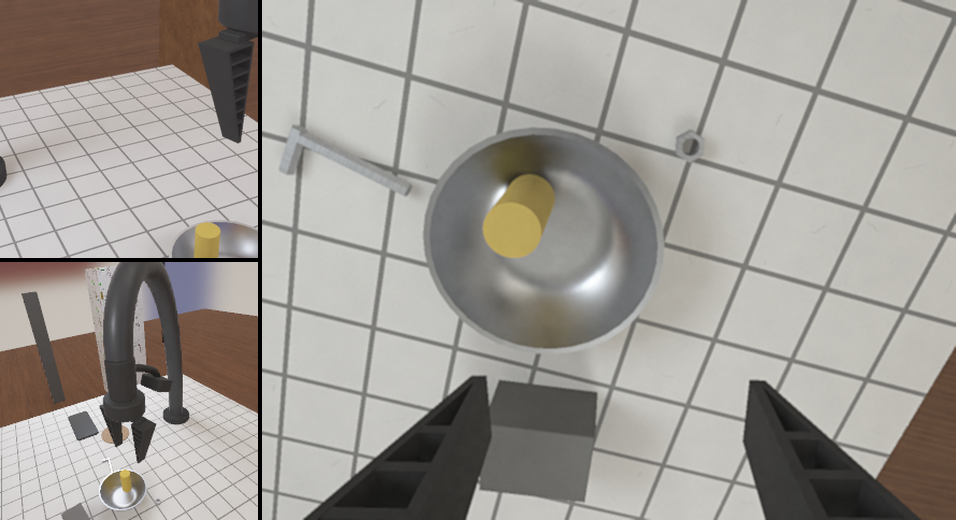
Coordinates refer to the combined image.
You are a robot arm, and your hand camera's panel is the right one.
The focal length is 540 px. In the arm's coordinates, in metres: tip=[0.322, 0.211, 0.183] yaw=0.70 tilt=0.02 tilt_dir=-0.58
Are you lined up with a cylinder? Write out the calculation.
Cylinder: pixel (519, 217)
Where the gripper would land: (617, 221)
Gap right in the picture: about -0.040 m
Gap up in the picture: about 0.016 m
Picture right, in the arm's axes = (cos(yaw), sin(yaw)) = (cos(0.70), sin(0.70)) = (0.765, 0.644)
Picture up, in the arm's axes = (-sin(yaw), cos(yaw)) = (-0.644, 0.765)
Move = gap right * picture right + gap up * picture up = -0.040 * (0.765, 0.644) + 0.016 * (-0.644, 0.765) = (-0.041, -0.014) m
Target = tip + move = (0.322, 0.211) + (-0.041, -0.014) = (0.281, 0.197) m
Distance to move = sqrt((-0.041)^2 + (-0.014)^2) = 0.043 m
Lined up (within 0.02 m)? 0.043 >= 0.02, so no
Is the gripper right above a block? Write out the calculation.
Block: pixel (539, 441)
Where the gripper would land: (617, 221)
Gap right in the picture: about -0.039 m
Gap up in the picture: about -0.110 m
Picture right, in the arm's axes = (cos(yaw), sin(yaw)) = (cos(0.70), sin(0.70)) = (0.765, 0.644)
Picture up, in the arm's axes = (-sin(yaw), cos(yaw)) = (-0.644, 0.765)
Move = gap right * picture right + gap up * picture up = -0.039 * (0.765, 0.644) + (-0.110) * (-0.644, 0.765) = (0.041, -0.109) m
Target = tip + move = (0.322, 0.211) + (0.041, -0.109) = (0.363, 0.102) m
Distance to move = sqrt(0.041^2 + (-0.109)^2) = 0.116 m
Lined up (within 0.02 m)? 0.116 >= 0.02, so no
